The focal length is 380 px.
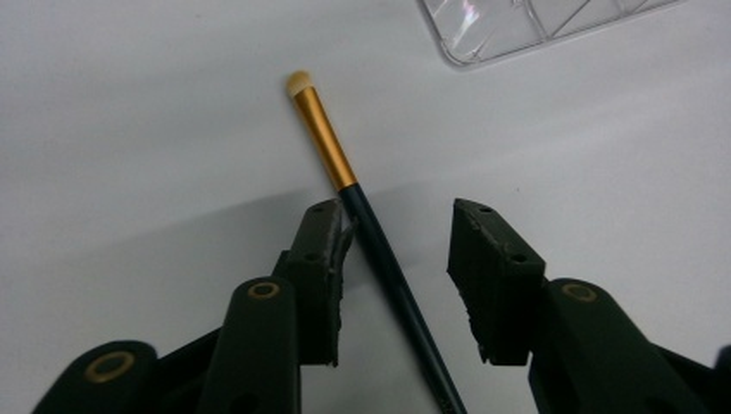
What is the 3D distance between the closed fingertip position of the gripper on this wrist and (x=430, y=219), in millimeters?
20

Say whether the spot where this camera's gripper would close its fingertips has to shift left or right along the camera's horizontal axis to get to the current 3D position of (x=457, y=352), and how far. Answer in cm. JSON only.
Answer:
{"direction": "right", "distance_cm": 2.1}

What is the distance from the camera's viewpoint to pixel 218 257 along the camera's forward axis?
116 millimetres

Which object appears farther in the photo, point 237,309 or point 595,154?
point 595,154

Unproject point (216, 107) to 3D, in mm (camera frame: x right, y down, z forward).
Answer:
(-50, -33, 124)

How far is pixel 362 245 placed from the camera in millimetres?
123

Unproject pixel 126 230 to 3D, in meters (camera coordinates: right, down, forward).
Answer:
(-0.073, 0.007, 0.113)

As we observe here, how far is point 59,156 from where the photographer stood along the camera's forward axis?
114mm

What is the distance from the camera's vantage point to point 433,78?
138 millimetres

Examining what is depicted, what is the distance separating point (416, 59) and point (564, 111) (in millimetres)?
61

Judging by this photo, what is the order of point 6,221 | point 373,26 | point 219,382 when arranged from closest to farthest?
1. point 219,382
2. point 6,221
3. point 373,26

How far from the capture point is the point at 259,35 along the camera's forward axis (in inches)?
5.16

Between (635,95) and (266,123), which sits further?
(635,95)

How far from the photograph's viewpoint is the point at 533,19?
5.71 inches

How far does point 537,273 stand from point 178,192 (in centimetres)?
10.5

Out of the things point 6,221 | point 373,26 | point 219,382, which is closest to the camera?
point 219,382

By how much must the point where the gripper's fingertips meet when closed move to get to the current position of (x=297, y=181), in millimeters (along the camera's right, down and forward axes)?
(-32, -16, 11)

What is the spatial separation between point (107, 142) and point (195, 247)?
0.044 metres

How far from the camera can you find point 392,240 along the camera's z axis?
12.6 centimetres

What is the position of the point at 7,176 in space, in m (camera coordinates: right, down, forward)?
(-0.107, -0.009, 0.111)

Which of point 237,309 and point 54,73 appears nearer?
point 237,309

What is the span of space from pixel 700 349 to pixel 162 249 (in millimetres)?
190

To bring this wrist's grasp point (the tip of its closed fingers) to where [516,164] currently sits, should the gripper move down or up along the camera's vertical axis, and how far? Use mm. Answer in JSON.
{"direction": "up", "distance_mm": 23}

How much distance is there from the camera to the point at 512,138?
0.456 ft

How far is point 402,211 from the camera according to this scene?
128 mm

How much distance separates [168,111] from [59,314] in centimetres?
6.8

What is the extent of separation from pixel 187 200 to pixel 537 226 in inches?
4.71
